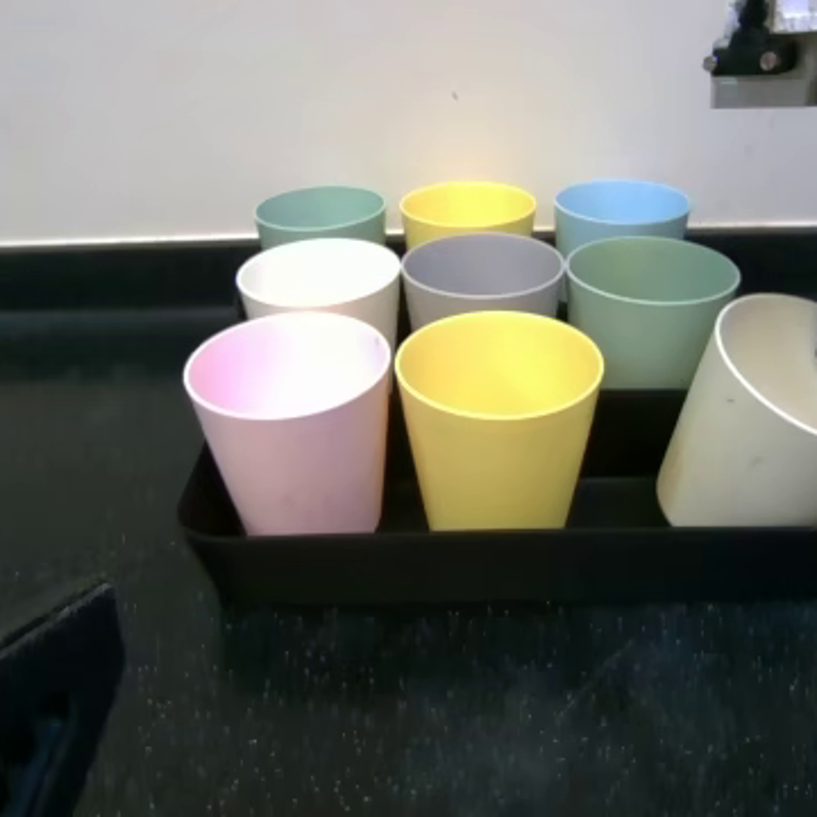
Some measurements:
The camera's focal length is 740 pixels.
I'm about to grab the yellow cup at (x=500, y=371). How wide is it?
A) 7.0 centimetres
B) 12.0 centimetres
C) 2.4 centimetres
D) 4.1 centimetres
A
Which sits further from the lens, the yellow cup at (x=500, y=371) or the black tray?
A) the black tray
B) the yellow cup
B
